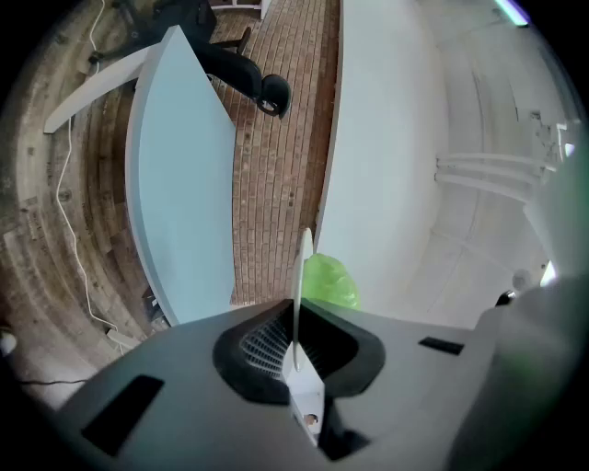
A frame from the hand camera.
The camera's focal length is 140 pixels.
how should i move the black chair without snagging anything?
hold it by the frame and keep it clear of the cable
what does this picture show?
it's a sideways fisheye view from a gripper in a room with wood flooring, a brick wall, a pale blue panel and a bright green object near the gripper.
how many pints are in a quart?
two pints
Which one's further back, the surface at (412, 313) or the surface at (309, 192)?
surface at (412, 313)
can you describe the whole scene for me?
a wide fisheye camera looks out over a grey gripper with a thin white finger in the middle, and the room appears turned on its side. there's weathered wood flooring with a white cable on the left, a pale blue flat surface and a strip of brick wall in the middle, and a big white surface on the right. a black chair sits near the top and something bright green is just past the gripper.
What's the depth of the point at (330, 281) in this frame? In metres, please. Roughly is fine.
0.12
